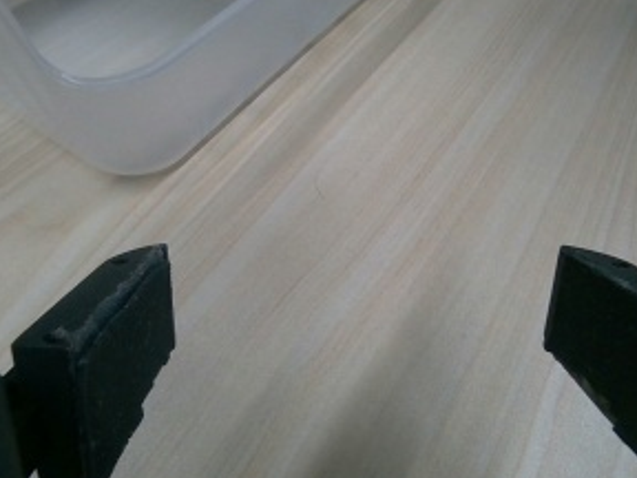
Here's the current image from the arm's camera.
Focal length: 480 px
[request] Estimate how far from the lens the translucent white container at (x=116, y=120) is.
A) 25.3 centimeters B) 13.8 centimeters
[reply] B
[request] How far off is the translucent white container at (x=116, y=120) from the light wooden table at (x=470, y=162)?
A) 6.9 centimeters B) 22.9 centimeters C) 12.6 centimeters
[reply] C
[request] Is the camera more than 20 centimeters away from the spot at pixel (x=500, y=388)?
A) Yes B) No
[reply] B
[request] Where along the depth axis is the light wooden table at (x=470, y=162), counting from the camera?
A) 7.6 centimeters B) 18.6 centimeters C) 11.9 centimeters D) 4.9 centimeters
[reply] B
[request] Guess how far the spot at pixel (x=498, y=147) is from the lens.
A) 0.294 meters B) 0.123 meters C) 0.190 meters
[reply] C
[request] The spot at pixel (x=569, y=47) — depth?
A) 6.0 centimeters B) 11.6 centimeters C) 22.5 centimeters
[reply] C
